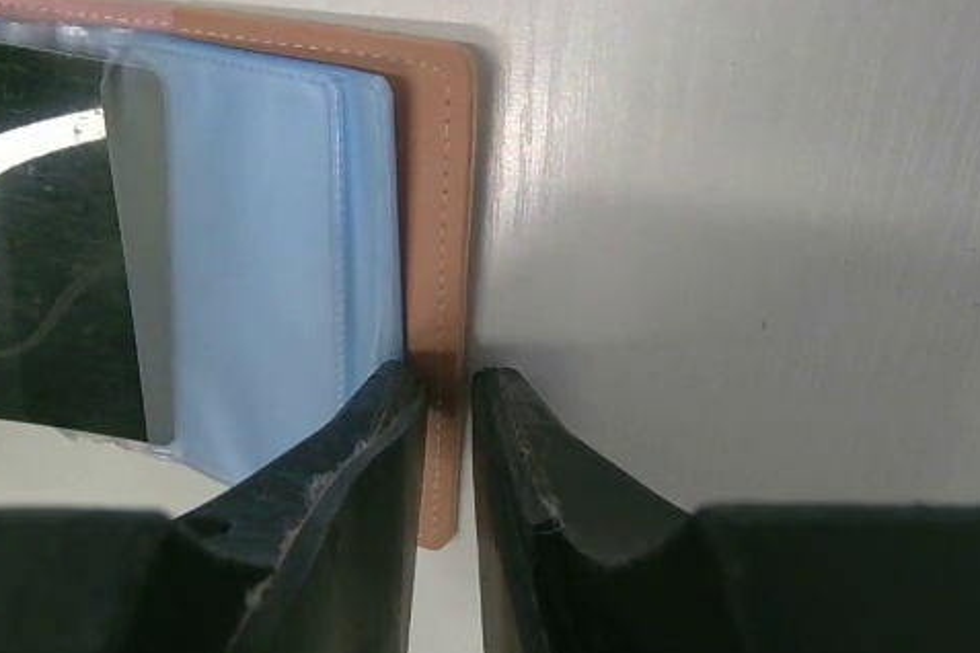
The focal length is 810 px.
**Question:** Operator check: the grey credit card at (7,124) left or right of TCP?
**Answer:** left

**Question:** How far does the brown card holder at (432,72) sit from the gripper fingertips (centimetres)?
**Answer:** 5.6

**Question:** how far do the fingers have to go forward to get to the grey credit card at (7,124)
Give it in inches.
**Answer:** 1.6

